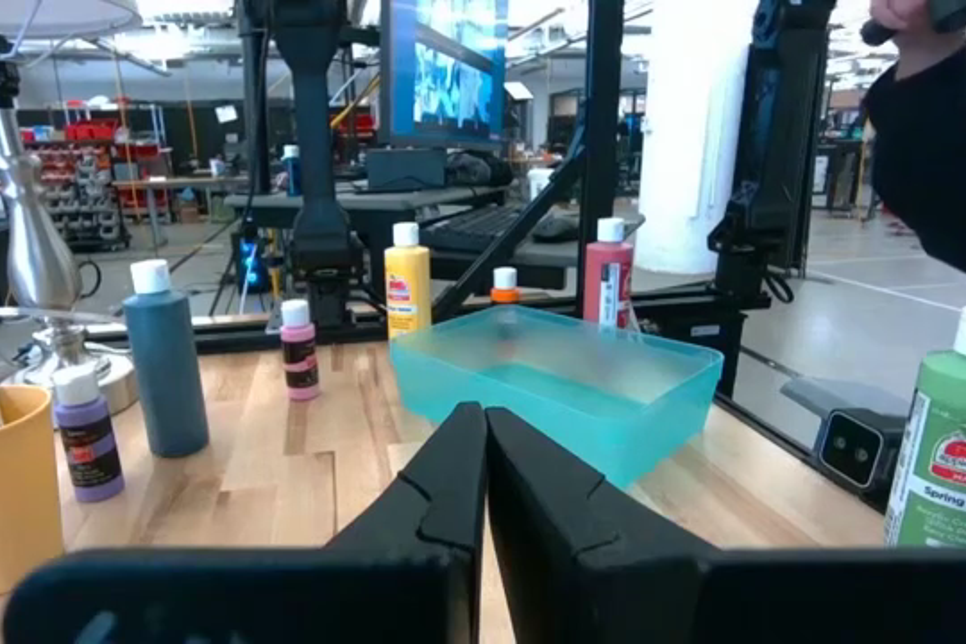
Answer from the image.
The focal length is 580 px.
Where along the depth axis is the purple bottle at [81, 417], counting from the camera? 0.423 meters
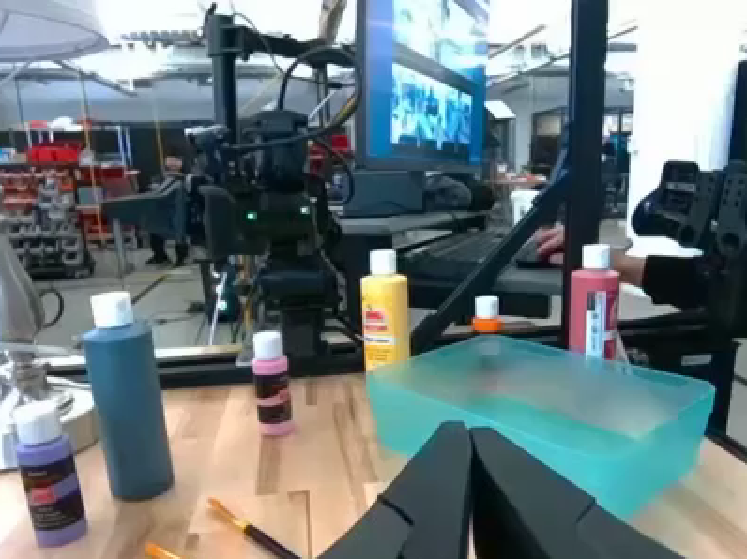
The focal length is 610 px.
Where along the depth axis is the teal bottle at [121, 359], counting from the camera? 0.459 meters
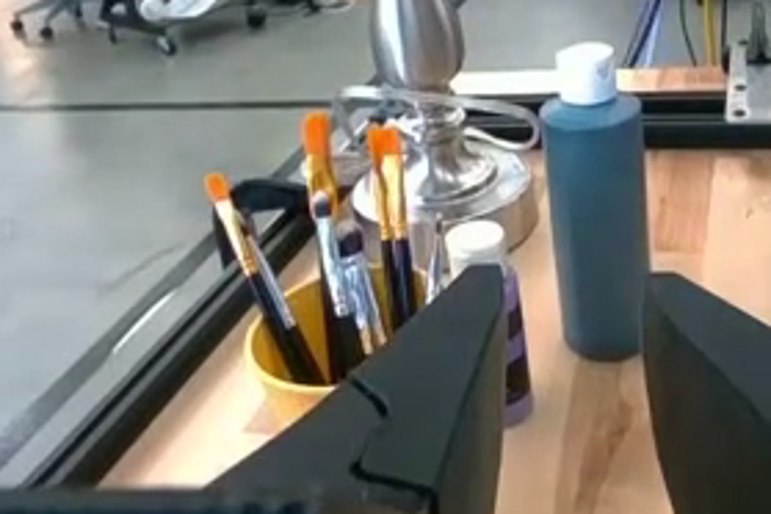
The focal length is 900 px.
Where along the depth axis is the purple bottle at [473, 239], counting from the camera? 0.404 meters
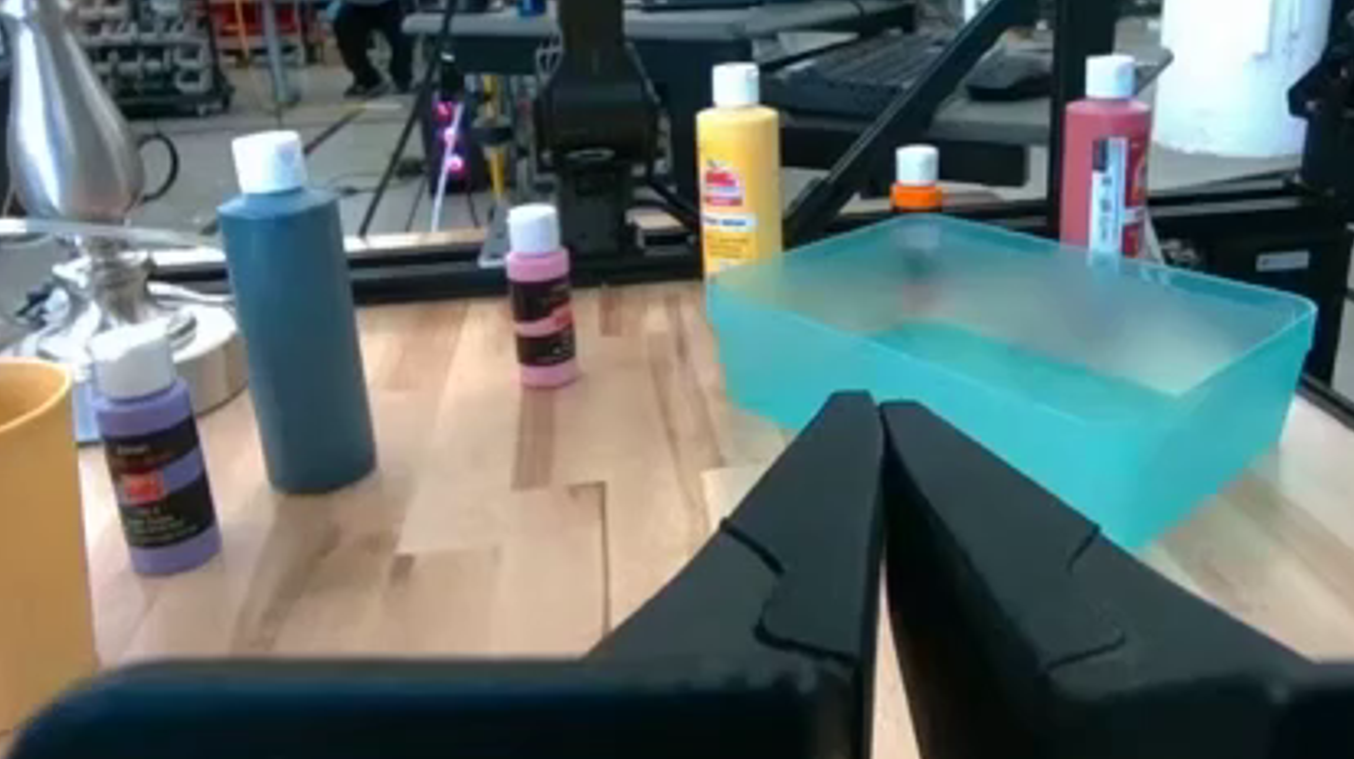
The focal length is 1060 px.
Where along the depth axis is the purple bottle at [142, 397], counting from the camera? 0.421 meters
